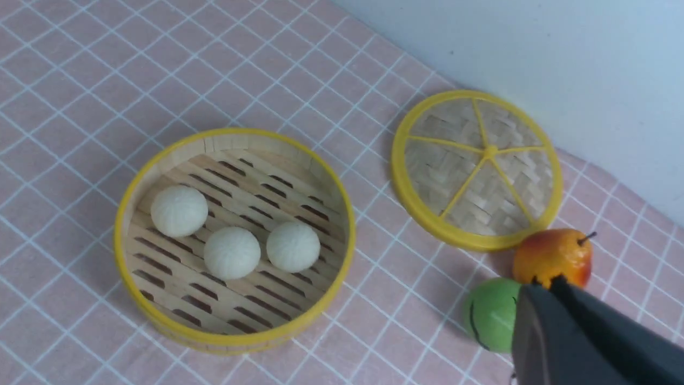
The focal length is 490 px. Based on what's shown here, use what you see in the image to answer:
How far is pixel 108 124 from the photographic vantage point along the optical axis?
0.563m

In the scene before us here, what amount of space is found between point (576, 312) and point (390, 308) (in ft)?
1.435

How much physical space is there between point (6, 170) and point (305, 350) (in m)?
0.364

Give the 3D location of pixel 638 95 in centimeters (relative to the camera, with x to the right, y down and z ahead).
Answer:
(31.3, -10.2, 51.5)

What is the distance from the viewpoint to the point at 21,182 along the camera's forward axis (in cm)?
51.8

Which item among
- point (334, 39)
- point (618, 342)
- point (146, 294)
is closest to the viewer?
point (618, 342)

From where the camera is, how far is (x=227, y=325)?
45.3 centimetres

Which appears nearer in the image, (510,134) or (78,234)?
(78,234)

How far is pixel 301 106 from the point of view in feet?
2.010

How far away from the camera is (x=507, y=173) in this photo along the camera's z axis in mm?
562

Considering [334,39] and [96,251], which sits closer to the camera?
[96,251]

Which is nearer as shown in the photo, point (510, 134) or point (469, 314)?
point (469, 314)

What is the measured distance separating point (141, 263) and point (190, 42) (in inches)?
11.96

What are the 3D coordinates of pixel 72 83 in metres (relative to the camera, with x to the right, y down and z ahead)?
(-0.312, -0.126, 0.581)

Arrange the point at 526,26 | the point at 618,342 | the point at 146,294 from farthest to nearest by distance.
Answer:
the point at 526,26 > the point at 146,294 > the point at 618,342

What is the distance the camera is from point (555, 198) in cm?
56.0

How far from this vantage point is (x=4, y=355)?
17.43 inches

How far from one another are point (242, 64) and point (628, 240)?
0.525 meters

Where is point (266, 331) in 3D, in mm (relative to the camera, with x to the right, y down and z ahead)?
(-66, 120, 426)

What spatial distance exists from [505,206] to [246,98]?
1.090 feet

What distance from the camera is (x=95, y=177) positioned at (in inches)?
20.96

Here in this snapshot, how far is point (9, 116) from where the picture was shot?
1.805 ft

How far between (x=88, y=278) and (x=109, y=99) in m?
0.214
